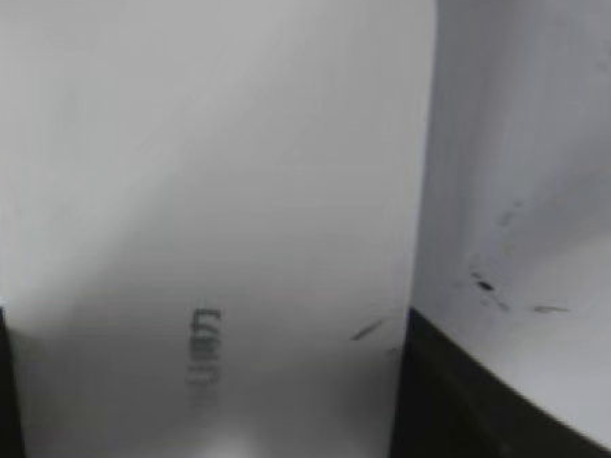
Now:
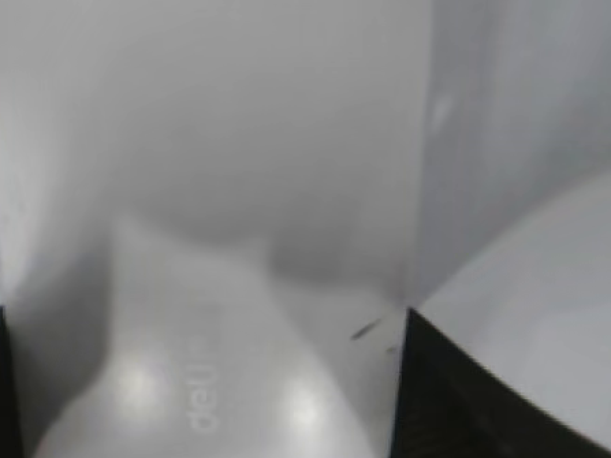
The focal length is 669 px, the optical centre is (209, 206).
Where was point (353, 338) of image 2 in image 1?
moved
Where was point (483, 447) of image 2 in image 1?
on the gripper
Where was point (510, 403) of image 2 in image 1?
on the gripper
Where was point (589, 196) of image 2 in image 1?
out of view
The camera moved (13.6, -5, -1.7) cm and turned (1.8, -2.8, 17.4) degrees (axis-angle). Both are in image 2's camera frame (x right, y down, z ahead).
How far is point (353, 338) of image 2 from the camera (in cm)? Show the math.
In image 1: it moved, so can't triangulate
Depth ≈ 10.3 cm
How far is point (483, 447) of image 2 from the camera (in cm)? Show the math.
In image 1: it moves with the camera, so can't triangulate
Depth ≈ 7.5 cm
